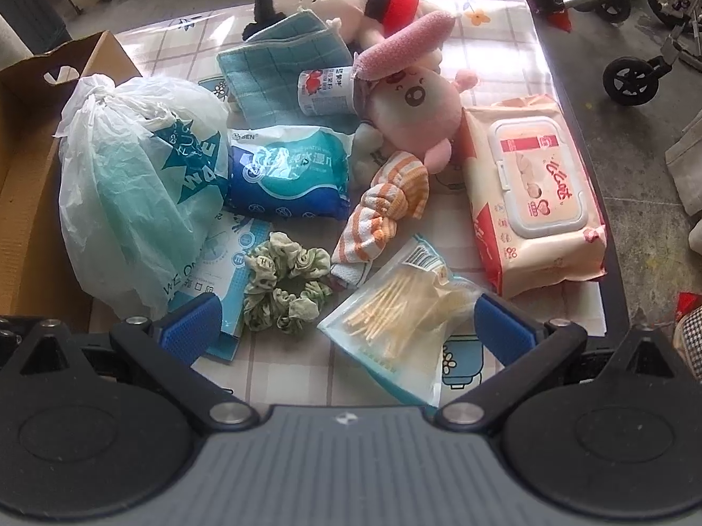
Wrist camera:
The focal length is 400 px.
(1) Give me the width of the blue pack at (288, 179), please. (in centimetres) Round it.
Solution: 11cm
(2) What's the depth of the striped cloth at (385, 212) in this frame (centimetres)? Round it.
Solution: 32cm
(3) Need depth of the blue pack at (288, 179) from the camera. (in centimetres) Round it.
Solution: 36cm
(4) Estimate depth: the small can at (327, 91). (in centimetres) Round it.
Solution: 37cm
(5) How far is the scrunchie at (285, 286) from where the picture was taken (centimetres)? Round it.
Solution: 34cm
